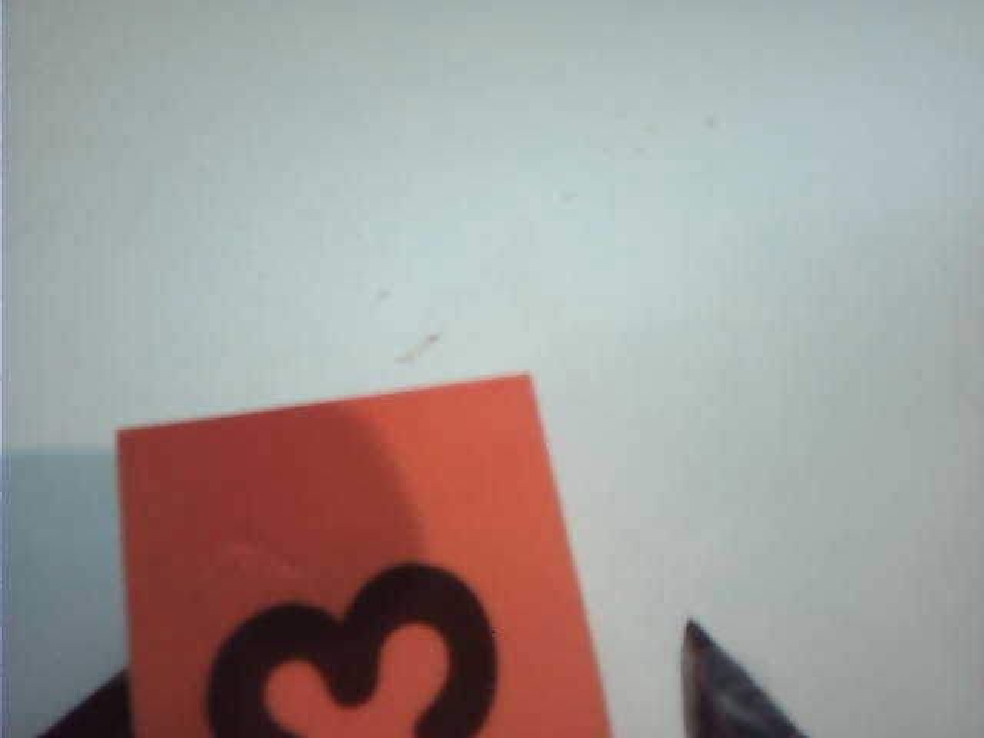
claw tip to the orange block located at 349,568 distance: 0.02 meters.
